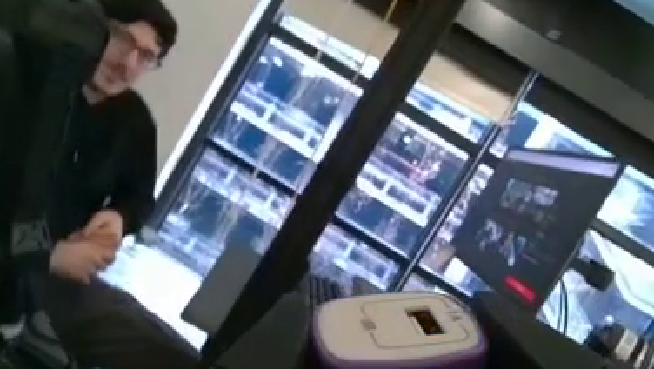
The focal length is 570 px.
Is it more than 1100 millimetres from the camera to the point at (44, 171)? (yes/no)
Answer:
No.
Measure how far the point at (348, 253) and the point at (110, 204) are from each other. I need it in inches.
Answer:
84.2
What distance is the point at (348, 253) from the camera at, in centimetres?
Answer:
340.0
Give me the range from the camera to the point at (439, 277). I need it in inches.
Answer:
130.8
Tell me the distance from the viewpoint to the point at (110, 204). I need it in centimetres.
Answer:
140.1
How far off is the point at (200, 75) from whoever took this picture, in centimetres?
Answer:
326.2
